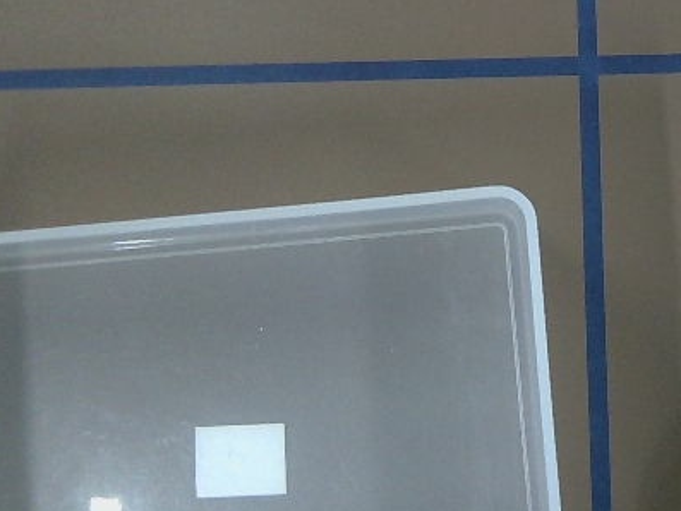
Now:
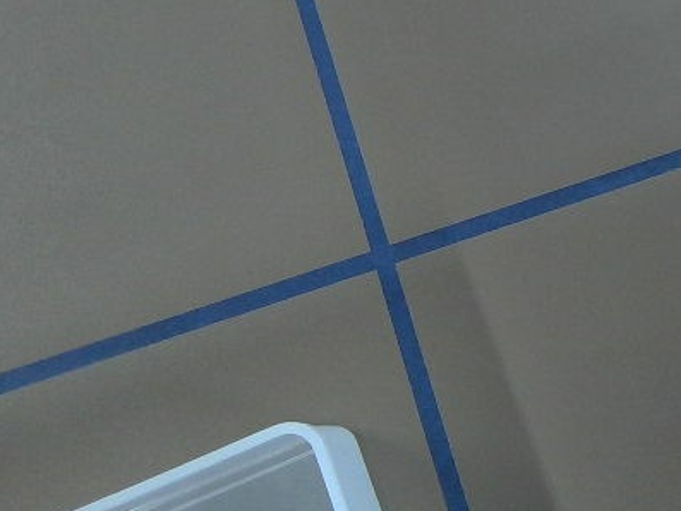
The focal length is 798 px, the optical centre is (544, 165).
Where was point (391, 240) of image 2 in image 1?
[600, 52]
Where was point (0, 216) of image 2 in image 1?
out of view
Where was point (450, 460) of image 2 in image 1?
[600, 273]
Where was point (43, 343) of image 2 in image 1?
[255, 50]
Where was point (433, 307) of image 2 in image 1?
[623, 128]
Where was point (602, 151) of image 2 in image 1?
out of view
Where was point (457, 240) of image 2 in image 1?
[664, 71]
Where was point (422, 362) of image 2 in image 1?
[599, 176]
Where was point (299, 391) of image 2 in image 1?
[478, 167]
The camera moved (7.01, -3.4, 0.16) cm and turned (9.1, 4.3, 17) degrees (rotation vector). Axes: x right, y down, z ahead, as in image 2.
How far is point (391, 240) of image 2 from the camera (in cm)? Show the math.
Match in image 1: (600, 52)
Lens distortion: small
Without the rotation = (600, 52) rotated by (-9.1, -4.3, -17) degrees = (524, 175)
Disparity in x = 524 - 391 = 133 px
Pixels from centre = 524 - 544 = -20 px
Depth = (focal length * move right - pixels from centre * move ahead) / disparity = (798 * 7.01 - (-20) * 0.16) / 133 = (5593.98 - (-3.2)) / 133 = 5597.18 / 133 = 42.1 cm
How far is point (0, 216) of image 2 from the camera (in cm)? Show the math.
Match in image 1: out of view, so can't triangulate
Estimated depth ~ 41.2 cm
